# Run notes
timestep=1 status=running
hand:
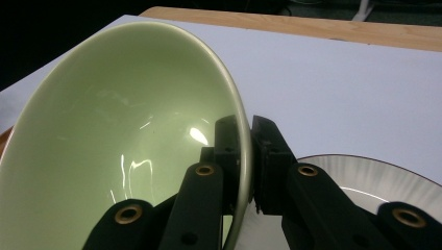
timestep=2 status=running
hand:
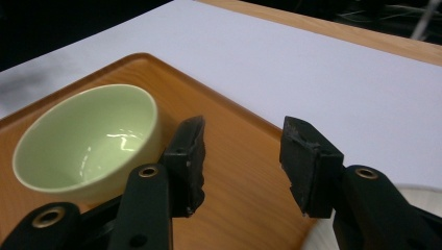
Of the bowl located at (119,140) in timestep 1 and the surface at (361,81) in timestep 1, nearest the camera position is the bowl located at (119,140) in timestep 1.
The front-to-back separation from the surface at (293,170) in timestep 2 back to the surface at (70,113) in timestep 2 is 0.15 m.
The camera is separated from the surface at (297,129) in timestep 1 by 0.25 m.
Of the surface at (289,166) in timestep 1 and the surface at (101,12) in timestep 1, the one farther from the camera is the surface at (101,12) in timestep 1.
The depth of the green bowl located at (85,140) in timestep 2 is 0.25 m.
